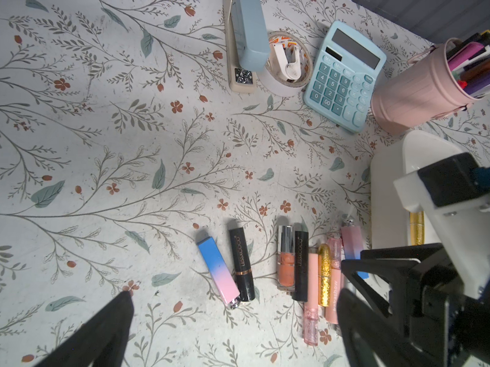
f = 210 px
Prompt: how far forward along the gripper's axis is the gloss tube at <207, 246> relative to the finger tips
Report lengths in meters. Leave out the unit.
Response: 0.115

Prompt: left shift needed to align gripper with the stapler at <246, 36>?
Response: No.

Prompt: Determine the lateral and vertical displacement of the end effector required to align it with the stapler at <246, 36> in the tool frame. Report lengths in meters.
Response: 0.017 right and 0.125 up

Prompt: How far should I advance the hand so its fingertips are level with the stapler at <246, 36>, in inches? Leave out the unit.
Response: 9.3

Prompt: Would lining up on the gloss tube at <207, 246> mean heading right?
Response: No.

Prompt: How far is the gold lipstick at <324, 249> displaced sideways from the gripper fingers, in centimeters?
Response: 12.5 right

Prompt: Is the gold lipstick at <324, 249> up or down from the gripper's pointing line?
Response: down

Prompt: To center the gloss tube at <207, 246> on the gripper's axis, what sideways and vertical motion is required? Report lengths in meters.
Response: 0.028 left and 0.076 down

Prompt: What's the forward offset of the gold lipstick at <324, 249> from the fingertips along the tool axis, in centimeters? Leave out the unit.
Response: 15.2

